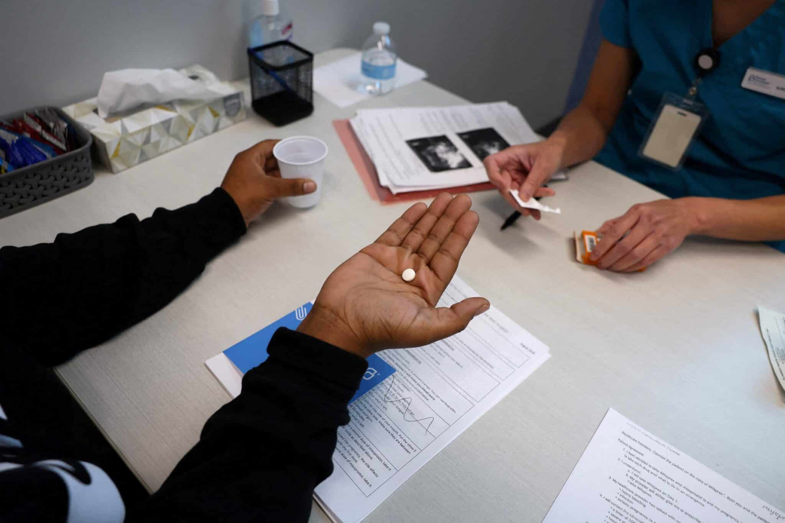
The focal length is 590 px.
I want to know how far the blue booklet is from the camera. Use millimeters.
~615 mm
How far off is point 322,51 from whoever took this picture (millimeters)?
~1086 mm
Judging from the image, how far is the blue booklet @ 291,321 from the tissue box @ 157,126 (millimeters)?
~348 mm
Along the viewing direction, how far away is point 509,301 (millimeters)?
~662 mm
Could you estimate how far the pink folder is from the camera (millimeters)?
~807 mm
What's the camera's distance to the white paper on table @ 439,143 (millimeters)?
~860 mm
300 mm: is the tissue box farther than that from the camera?
Yes
